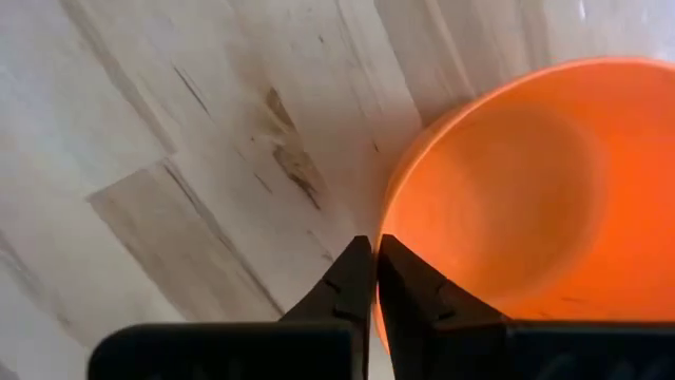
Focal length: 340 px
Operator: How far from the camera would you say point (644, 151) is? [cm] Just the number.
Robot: 12.8
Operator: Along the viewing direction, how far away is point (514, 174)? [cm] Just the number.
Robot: 14.2
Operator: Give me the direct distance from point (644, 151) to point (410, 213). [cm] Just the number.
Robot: 9.1
